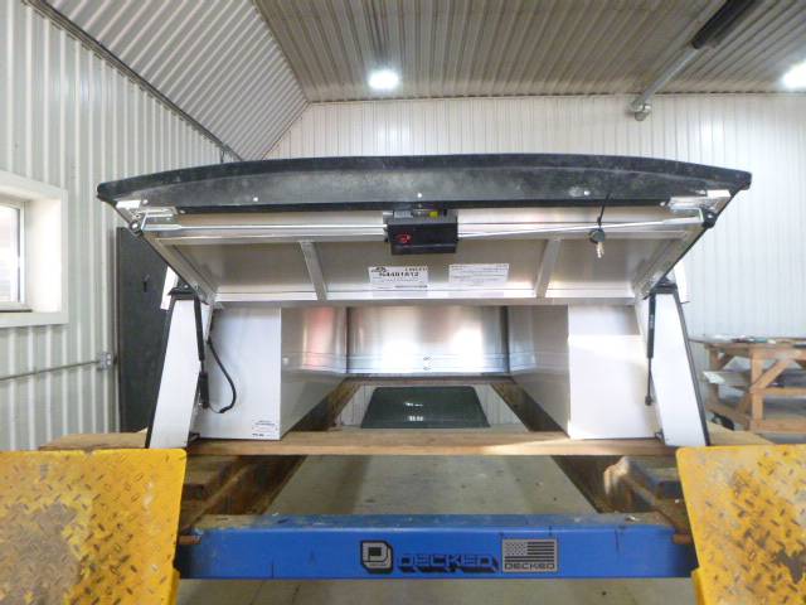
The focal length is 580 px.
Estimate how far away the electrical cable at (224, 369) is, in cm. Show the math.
Opposite edges: (210, 335), (221, 414)
True size ≈ 24.4 cm
Size in the image = √((221 − 210)² + (414 − 335)²) = 80 px
Depth = focal length × true size ÷ size in the image = 580 × 24.4 ÷ 80 = 176.9 cm
